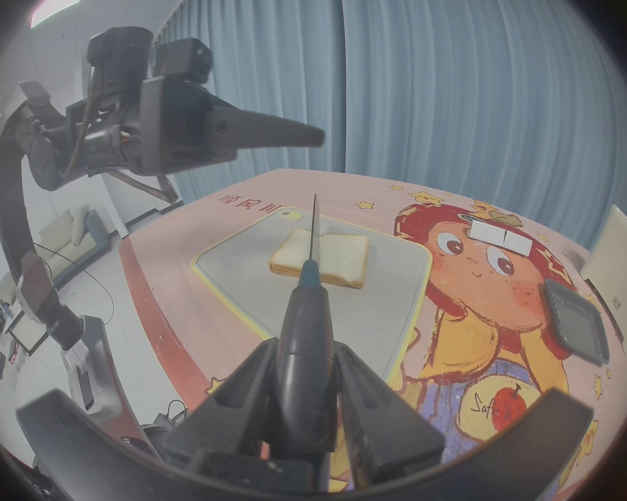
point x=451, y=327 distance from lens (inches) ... 5.0
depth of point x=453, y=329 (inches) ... 5.0
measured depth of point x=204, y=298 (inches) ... 6.5
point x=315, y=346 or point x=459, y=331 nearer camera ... point x=315, y=346
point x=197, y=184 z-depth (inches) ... 82.6
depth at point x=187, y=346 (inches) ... 4.8
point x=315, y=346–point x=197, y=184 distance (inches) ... 108.1
